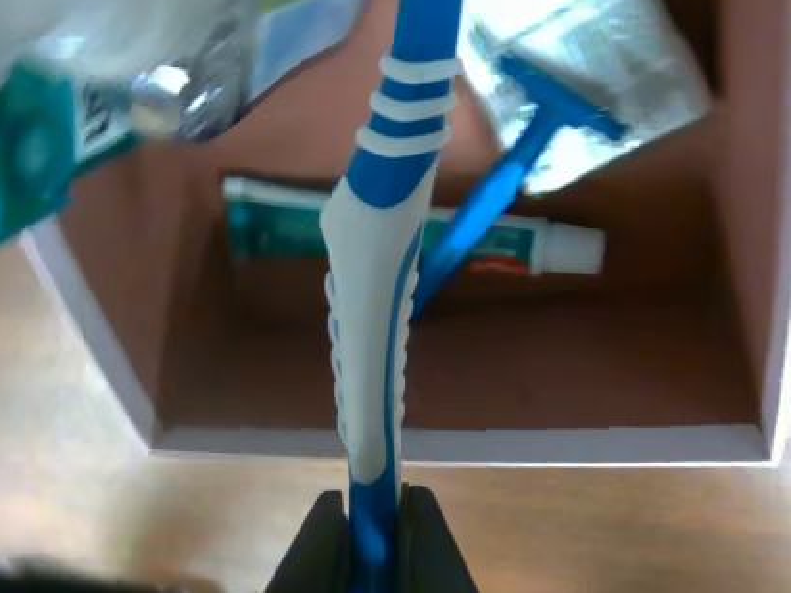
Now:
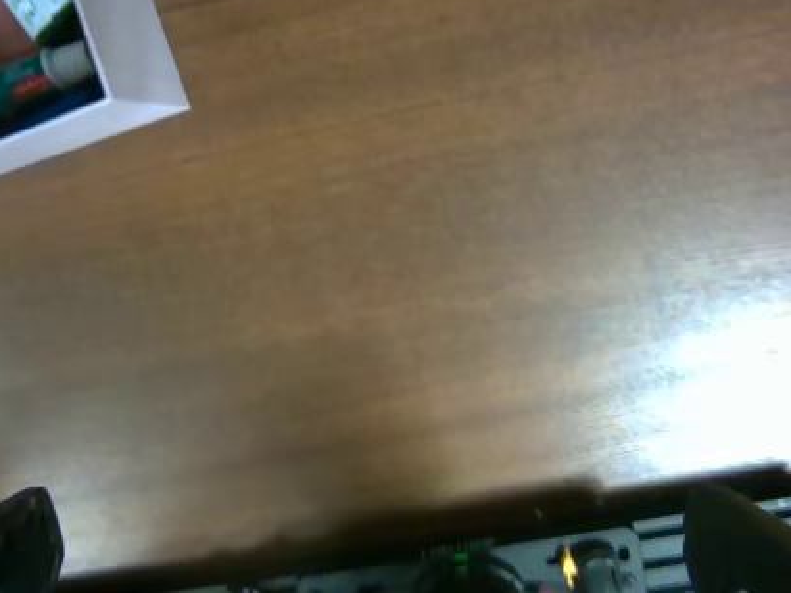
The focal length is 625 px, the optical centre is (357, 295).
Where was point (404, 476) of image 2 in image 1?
out of view
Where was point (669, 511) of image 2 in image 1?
out of view
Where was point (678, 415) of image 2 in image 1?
out of view
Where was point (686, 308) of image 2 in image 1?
out of view
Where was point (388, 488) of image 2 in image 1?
out of view
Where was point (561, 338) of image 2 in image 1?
out of view
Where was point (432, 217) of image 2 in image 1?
out of view
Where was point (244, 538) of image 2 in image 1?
out of view
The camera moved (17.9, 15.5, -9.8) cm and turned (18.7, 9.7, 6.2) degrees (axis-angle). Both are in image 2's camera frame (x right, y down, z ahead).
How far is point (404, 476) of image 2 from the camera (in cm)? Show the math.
Match in image 1: out of view, so can't triangulate
Depth by eye ≈ 37.7 cm
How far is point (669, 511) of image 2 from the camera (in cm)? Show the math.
Match in image 1: out of view, so can't triangulate
Depth by eye ≈ 36.2 cm
